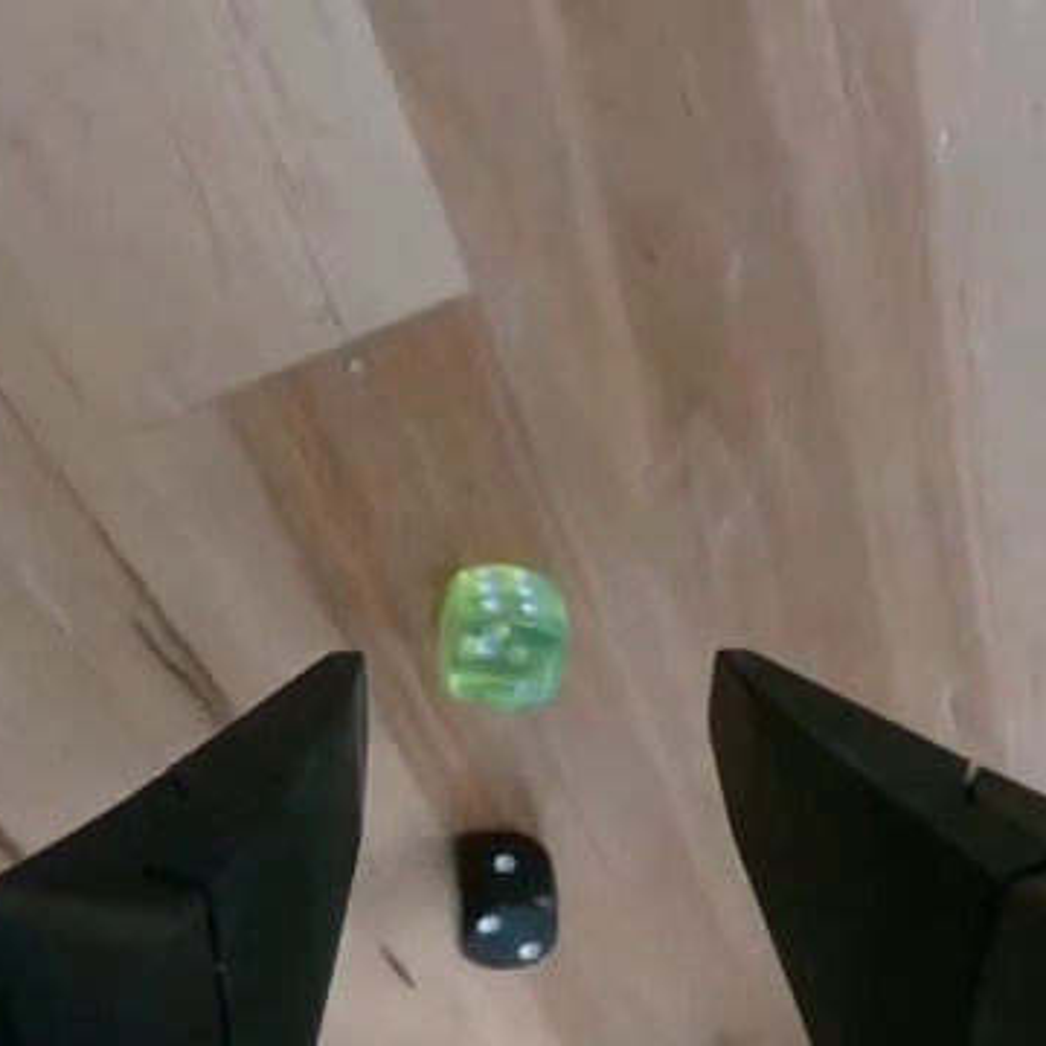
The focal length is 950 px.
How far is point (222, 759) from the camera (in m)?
0.076
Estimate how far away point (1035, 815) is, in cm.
6.6
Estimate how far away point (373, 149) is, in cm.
9.8
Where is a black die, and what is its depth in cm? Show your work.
Pixel: (504, 899)
Edges: (505, 832), (505, 969)
Apparent size = 969 − 832 = 137 px
Actual size ≈ 1.9 cm
Distance = focal length × actual size ÷ apparent size = 950 × 1.9 ÷ 137 = 13.2 cm
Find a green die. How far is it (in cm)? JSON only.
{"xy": [501, 637], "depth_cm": 11.8}
